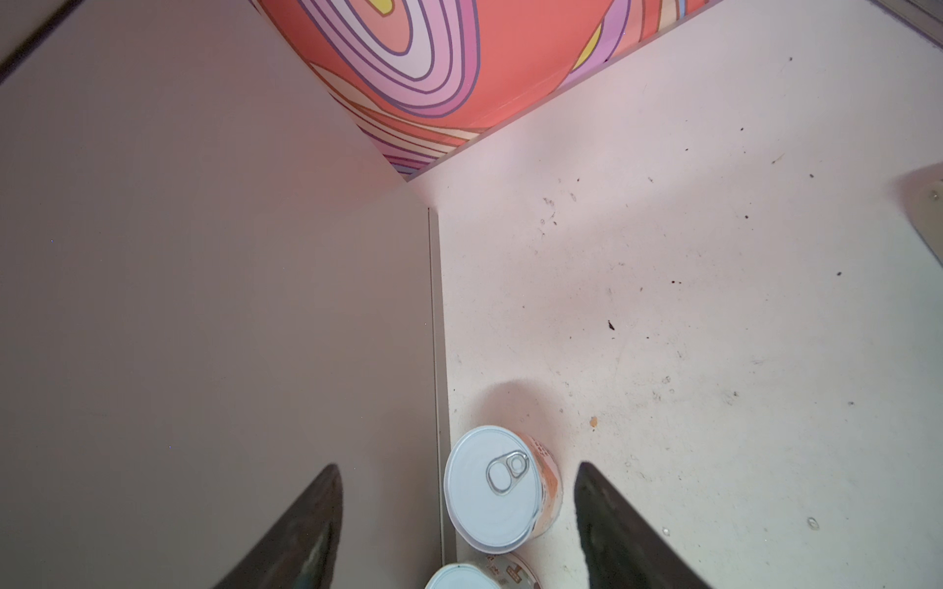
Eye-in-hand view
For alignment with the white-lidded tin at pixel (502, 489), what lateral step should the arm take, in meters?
Roughly 0.037 m to the right.

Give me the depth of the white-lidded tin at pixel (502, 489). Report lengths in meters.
About 0.232 m.

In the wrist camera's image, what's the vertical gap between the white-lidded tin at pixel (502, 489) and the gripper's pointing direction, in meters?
I'd say 0.132 m down.

